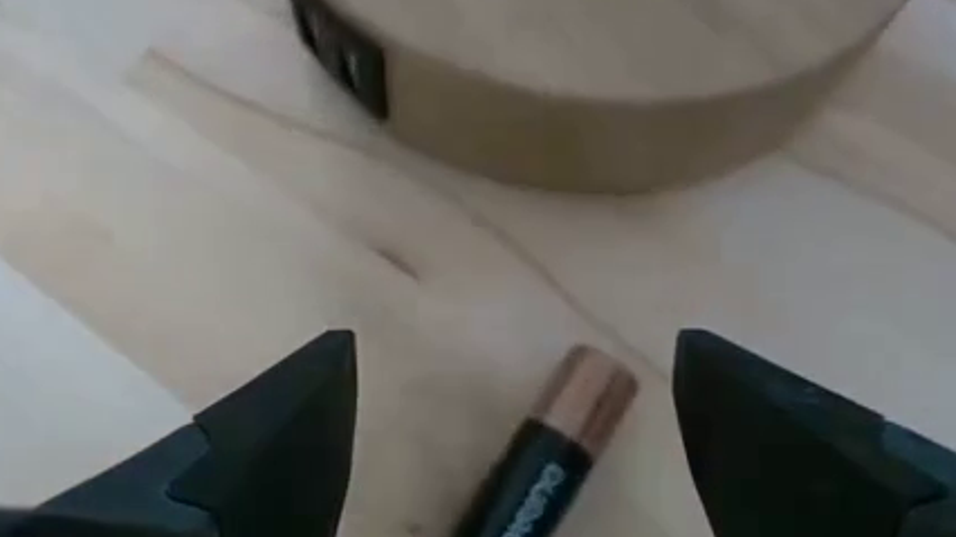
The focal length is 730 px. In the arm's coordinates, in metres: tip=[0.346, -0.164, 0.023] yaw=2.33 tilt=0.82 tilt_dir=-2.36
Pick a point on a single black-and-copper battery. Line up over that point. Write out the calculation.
Single black-and-copper battery: at (530, 490)
Going straight down, the gripper lands at: (506, 401)
Offset right in the image: about 0.003 m
Offset up in the image: about -0.016 m
Image right, in the arm's axes = (cos(yaw), sin(yaw)) = (cos(2.33), sin(2.33)) = (-0.688, 0.725)
Image up, in the arm's axes = (-sin(yaw), cos(yaw)) = (-0.725, -0.688)
Move = offset right * image right + offset up * image up = 0.003 * (-0.688, 0.725) + (-0.016) * (-0.725, -0.688) = (0.010, 0.013) m
Goal = tip + move = (0.346, -0.164) + (0.010, 0.013) = (0.356, -0.151) m
Distance to move = sqrt(0.010^2 + 0.013^2) = 0.016 m
Lined up to begin with (within 0.02 m)? 0.016 < 0.02, so yes
